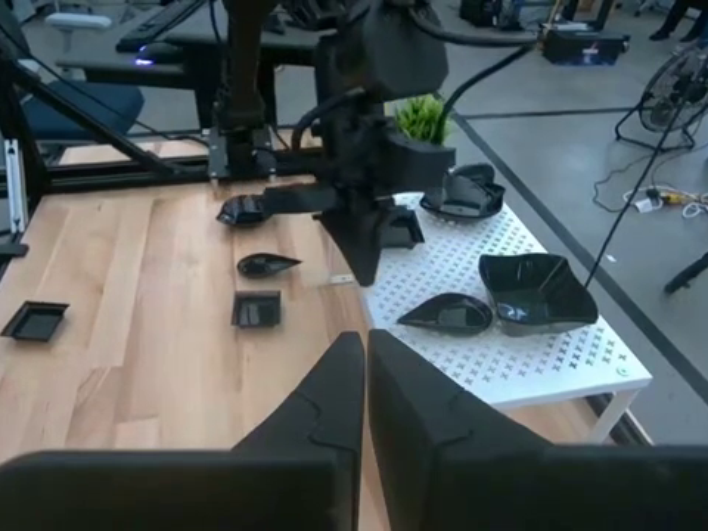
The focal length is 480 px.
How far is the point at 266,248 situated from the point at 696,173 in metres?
3.11

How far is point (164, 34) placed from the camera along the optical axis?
1151 mm

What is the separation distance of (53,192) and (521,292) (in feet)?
2.61

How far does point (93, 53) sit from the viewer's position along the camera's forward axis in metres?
1.19

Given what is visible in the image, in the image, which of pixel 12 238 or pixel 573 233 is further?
pixel 573 233

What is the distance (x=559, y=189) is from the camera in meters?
2.66

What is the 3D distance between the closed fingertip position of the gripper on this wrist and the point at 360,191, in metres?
0.31

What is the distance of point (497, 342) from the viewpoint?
435mm

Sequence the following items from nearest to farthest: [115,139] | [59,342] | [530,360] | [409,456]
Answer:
[409,456]
[530,360]
[59,342]
[115,139]

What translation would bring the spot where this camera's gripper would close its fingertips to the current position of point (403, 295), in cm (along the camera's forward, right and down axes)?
(36.3, 4.4, 1.0)

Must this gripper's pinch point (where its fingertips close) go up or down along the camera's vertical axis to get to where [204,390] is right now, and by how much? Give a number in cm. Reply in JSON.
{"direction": "down", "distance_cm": 12.3}

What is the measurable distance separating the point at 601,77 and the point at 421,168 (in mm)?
4383

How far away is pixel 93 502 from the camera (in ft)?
0.11

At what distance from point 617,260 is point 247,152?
6.548 feet

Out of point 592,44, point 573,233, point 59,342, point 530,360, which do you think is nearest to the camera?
point 530,360

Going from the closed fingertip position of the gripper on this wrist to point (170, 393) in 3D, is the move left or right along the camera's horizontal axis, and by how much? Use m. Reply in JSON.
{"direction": "left", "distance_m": 0.212}

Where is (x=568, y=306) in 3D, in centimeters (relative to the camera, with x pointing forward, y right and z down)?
(43.2, 18.7, 3.6)

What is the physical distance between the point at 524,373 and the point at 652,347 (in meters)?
1.77

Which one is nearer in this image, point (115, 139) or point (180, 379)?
point (180, 379)

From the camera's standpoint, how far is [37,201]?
2.609 ft

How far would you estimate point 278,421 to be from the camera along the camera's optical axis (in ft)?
0.21

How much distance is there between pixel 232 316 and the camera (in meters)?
0.62

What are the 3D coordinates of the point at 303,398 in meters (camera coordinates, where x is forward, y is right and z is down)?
(0.070, -0.008, 0.020)

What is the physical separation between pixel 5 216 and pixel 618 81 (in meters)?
4.37

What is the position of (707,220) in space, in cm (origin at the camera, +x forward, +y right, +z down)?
(256.4, 180.7, -23.1)

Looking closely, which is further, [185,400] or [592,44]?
[592,44]

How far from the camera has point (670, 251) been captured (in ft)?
7.67
